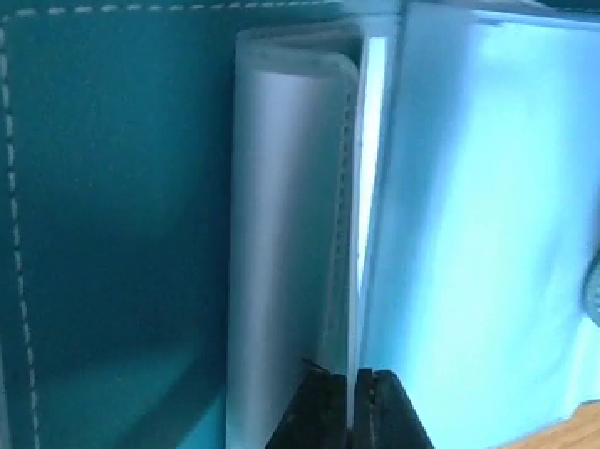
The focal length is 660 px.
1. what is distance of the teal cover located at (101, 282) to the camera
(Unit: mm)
90mm
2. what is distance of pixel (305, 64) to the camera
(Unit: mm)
89mm
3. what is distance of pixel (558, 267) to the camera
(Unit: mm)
136mm
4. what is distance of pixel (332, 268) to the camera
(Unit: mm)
100mm
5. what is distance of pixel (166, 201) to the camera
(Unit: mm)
94mm
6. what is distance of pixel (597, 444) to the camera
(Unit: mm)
186mm
